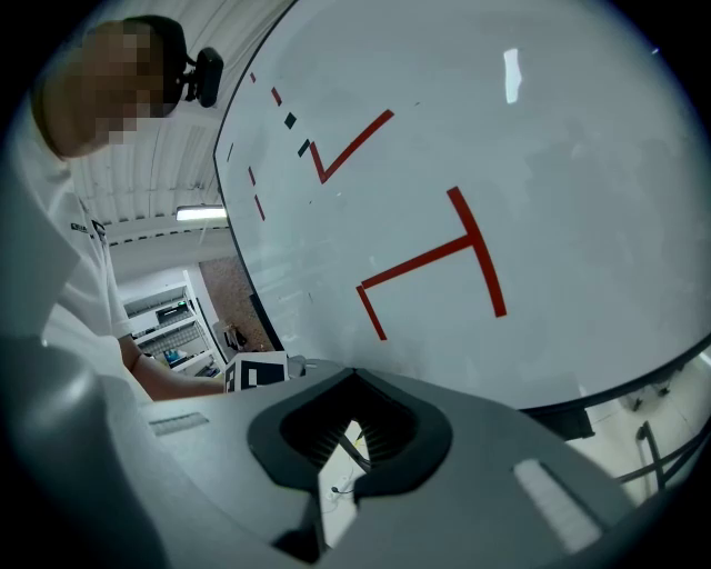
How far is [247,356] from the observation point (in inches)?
6.14

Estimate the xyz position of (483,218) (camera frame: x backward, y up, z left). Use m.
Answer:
(-0.114, 0.054, -0.104)

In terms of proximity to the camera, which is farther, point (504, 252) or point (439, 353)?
point (439, 353)

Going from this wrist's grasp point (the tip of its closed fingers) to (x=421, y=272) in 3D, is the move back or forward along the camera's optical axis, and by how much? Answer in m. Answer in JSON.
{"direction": "forward", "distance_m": 0.055}

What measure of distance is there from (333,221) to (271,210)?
0.160 m

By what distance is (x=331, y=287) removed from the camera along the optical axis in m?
0.246

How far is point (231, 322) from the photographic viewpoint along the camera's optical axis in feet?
15.892

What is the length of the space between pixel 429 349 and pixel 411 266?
0.102 m

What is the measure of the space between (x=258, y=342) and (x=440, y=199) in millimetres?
5798

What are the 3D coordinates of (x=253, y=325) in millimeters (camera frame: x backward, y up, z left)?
(-4482, -1220, 3088)

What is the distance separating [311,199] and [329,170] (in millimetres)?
48

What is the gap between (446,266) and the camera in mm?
145

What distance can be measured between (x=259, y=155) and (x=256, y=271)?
10.83 inches

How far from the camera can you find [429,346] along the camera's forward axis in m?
0.181

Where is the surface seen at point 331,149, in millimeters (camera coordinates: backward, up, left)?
(-171, 164, 31)

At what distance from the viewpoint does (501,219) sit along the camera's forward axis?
0.346ft

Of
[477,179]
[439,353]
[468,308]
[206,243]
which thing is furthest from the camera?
[206,243]

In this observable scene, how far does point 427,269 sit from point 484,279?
2.14 inches

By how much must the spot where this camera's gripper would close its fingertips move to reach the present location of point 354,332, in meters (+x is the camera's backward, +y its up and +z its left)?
(-0.142, -0.021, -0.004)

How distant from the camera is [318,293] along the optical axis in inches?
10.61

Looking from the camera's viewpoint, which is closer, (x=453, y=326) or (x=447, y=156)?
(x=447, y=156)

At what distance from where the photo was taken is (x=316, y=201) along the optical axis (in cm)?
21.1

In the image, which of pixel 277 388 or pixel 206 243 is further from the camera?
pixel 206 243

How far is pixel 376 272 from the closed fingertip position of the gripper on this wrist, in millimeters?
113

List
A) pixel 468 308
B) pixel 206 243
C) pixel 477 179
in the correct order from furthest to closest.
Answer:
pixel 206 243
pixel 468 308
pixel 477 179

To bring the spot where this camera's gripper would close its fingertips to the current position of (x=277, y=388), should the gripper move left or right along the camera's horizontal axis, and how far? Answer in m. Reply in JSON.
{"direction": "left", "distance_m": 0.032}

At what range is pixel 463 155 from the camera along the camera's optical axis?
0.342 feet
